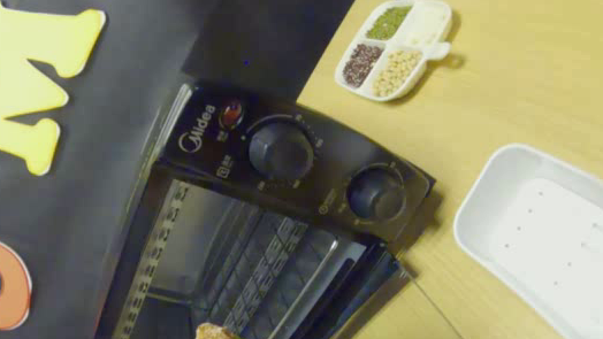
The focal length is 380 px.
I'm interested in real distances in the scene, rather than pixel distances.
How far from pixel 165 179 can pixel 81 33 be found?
1.674 feet

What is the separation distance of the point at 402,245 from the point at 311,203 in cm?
10.8

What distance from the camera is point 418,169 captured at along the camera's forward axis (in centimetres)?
25.1

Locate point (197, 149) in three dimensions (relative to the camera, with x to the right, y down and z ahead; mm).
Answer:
(-52, -13, 185)

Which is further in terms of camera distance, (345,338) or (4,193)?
(4,193)

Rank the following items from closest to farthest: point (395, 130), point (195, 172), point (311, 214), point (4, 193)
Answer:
point (195, 172) < point (311, 214) < point (395, 130) < point (4, 193)

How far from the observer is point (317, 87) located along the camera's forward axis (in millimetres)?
551

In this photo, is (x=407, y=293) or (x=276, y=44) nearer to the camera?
(x=407, y=293)

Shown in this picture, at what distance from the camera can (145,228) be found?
19.2cm

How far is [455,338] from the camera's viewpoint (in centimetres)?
20.3

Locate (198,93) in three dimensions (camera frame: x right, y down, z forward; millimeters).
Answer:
(-48, -45, 177)

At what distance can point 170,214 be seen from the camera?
0.20 meters

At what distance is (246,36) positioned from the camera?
58.3 centimetres

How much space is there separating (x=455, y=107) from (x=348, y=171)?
0.15m

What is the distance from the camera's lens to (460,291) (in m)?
0.22

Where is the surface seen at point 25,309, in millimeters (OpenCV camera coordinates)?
(-591, 310, 578)

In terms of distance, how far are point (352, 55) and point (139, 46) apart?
33.9 cm

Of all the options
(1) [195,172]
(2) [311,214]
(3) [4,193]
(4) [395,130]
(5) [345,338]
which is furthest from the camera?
(3) [4,193]

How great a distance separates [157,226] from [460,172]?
0.726 feet

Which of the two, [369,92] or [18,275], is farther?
[18,275]

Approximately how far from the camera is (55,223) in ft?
1.89

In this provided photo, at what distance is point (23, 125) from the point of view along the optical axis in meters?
0.52

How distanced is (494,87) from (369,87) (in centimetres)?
14.8
